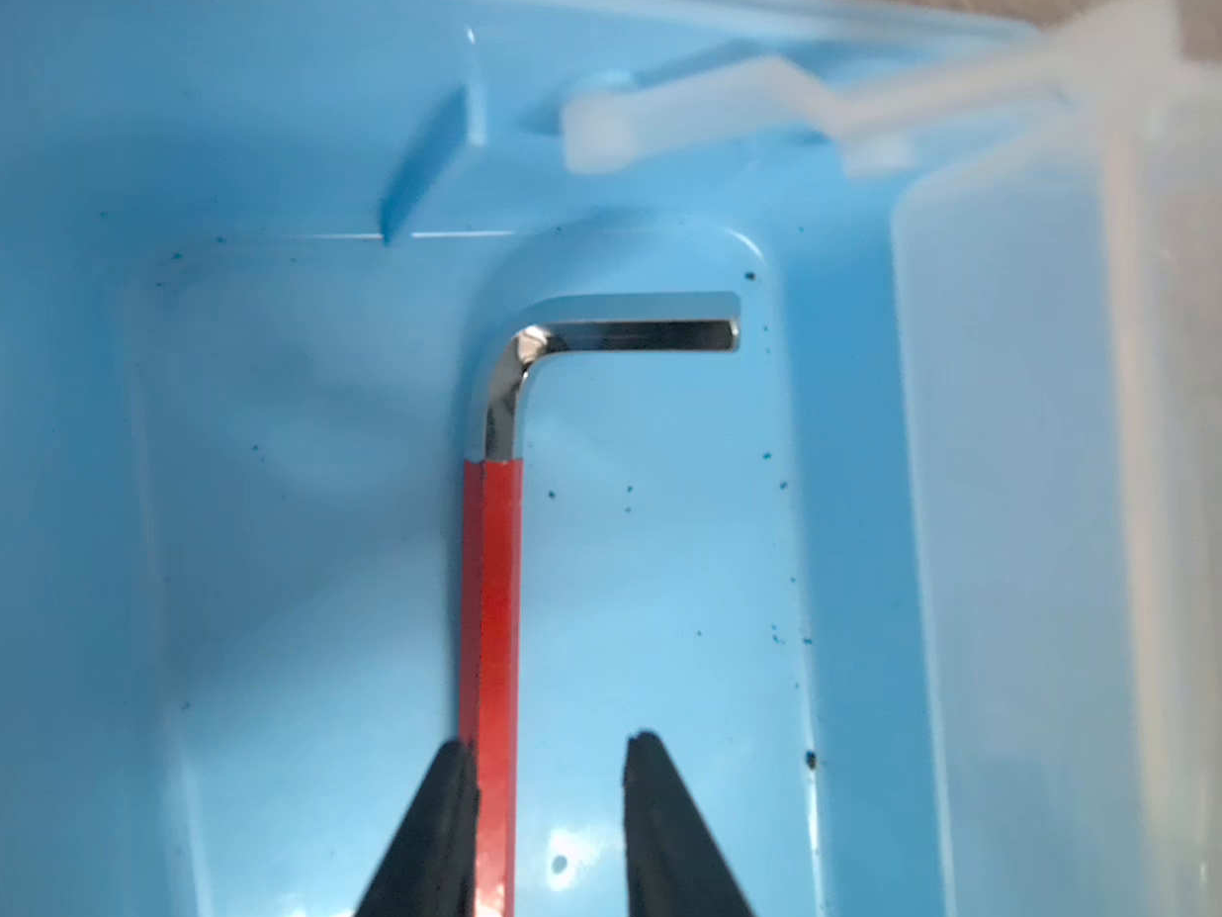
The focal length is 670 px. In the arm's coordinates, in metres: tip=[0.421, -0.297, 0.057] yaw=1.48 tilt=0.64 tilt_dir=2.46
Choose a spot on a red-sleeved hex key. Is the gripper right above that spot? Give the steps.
Red-sleeved hex key: at (490, 586)
Going straight down, the gripper lands at: (470, 694)
Offset right in the image: about 0.003 m
Offset up in the image: about 0.018 m
Image right, in the arm's axes = (cos(yaw), sin(yaw)) = (cos(1.48), sin(1.48)) = (0.091, 0.996)
Image up, in the arm's axes = (-sin(yaw), cos(yaw)) = (-0.996, 0.091)
Move = offset right * image right + offset up * image up = 0.003 * (0.091, 0.996) + 0.018 * (-0.996, 0.091) = (-0.018, 0.005) m
New position = tip + move = (0.421, -0.297) + (-0.018, 0.005) = (0.403, -0.292) m
Length of the move = sqrt((-0.018)^2 + 0.005^2) = 0.019 m
Lined up (within 0.02 m)? 0.019 < 0.02, so yes
